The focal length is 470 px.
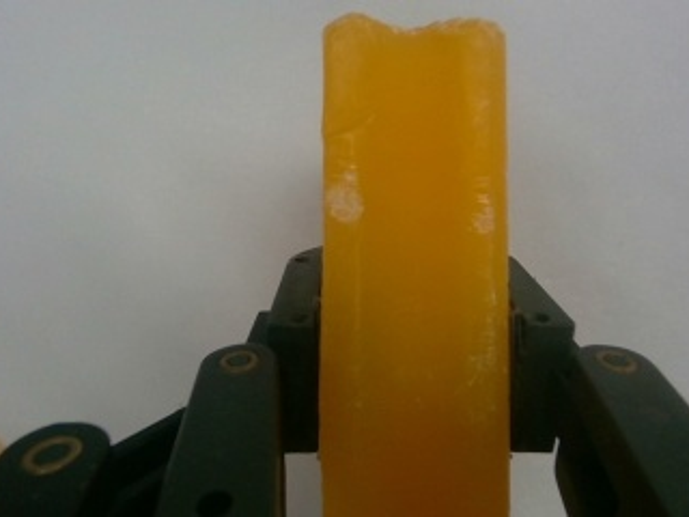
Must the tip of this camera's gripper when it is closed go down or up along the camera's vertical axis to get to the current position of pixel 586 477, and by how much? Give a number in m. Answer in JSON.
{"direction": "down", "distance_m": 0.024}

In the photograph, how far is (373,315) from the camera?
0.076 meters

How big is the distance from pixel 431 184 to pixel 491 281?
18 millimetres

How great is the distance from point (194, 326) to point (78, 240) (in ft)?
0.164

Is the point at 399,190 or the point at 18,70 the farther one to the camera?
the point at 18,70

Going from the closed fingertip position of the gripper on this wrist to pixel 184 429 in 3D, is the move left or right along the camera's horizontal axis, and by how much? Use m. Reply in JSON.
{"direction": "left", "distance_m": 0.032}

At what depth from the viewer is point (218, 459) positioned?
5.4cm

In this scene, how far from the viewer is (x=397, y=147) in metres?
0.075

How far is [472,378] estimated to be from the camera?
0.074 m

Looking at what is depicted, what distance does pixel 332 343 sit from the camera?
3.02 inches

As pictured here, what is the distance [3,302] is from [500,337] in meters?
0.161

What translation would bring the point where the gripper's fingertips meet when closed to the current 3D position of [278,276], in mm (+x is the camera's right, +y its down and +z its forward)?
(-34, 0, 45)

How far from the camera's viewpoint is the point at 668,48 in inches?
6.58

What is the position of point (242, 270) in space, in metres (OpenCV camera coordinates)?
(-0.034, 0.004, 0.157)

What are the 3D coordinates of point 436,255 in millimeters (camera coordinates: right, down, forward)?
(15, -1, 75)

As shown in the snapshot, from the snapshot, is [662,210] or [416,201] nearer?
[416,201]

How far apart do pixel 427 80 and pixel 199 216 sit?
0.107m

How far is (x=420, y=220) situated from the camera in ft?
0.247

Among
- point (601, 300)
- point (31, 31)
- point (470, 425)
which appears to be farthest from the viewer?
point (31, 31)

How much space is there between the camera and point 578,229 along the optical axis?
156 millimetres

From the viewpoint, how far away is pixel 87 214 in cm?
16.1

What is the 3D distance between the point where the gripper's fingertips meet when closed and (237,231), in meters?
0.069

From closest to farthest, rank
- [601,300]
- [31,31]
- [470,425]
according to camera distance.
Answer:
[470,425] → [601,300] → [31,31]

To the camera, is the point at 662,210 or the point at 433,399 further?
the point at 662,210

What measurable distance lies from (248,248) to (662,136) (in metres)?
0.150

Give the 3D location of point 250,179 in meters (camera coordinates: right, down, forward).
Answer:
(-0.032, -0.027, 0.162)
